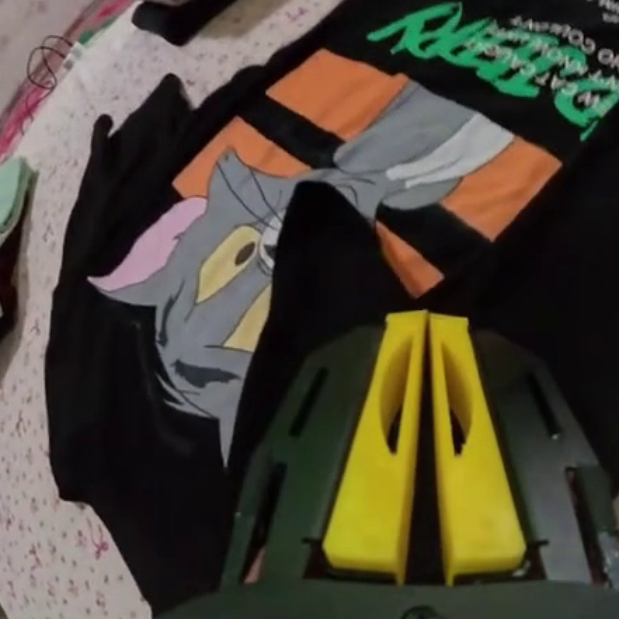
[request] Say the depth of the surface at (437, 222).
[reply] 21.0 cm
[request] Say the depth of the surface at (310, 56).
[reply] 32.2 cm
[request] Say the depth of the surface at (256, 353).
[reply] 23.2 cm
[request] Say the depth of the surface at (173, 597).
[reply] 22.3 cm
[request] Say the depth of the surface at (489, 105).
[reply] 21.7 cm
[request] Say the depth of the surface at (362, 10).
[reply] 31.6 cm
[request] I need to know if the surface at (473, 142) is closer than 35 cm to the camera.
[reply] Yes
